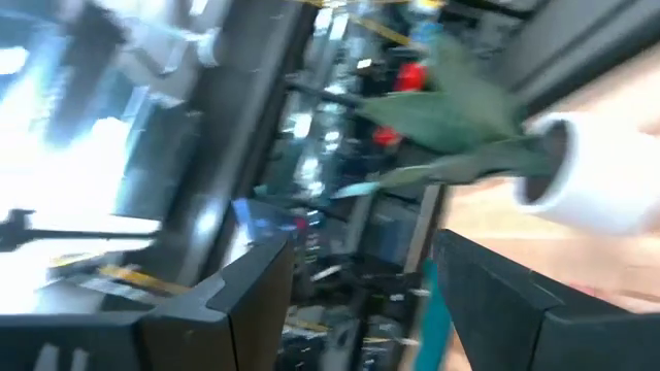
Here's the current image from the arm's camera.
The camera sees the white pot located at (588, 175) at a depth of 0.8 feet.
The distance between the lens and the point at (142, 279) is 10.8 feet.
Comparing the point at (579, 79) and the point at (322, 29), the more distant object is the point at (322, 29).
Measured point to point, the white pot located at (588, 175) and the point at (266, 168) are 11.5 feet apart.
Relative to the camera, the point at (120, 204) sits at a depth of 10.9 feet.
Measured from the camera, the point at (443, 340) is 1.8 feet away.
